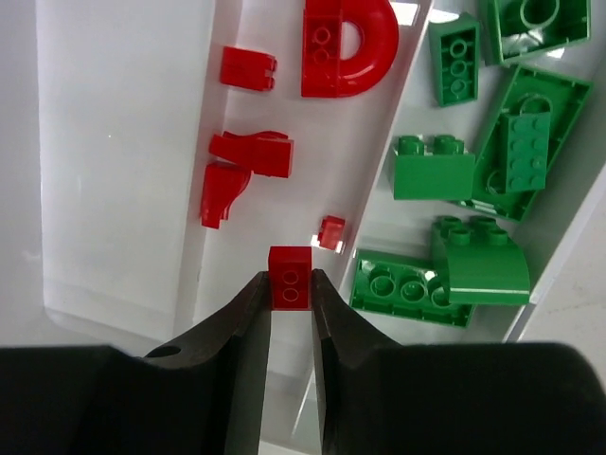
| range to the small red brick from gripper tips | 0.006 metres. |
